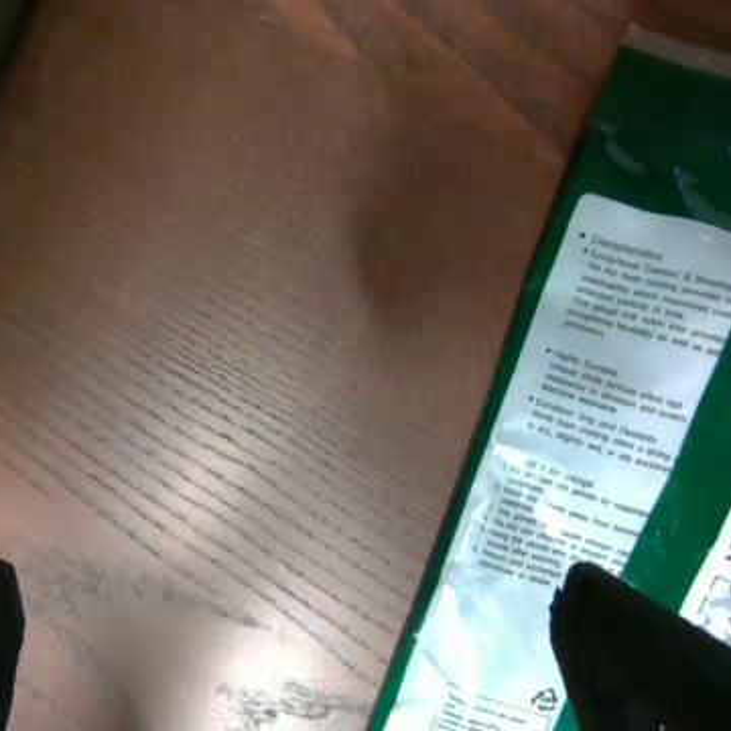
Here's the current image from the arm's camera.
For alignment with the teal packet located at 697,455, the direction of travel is right.
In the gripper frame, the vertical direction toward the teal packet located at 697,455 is down.
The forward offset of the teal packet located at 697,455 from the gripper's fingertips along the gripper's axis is 87 millimetres.
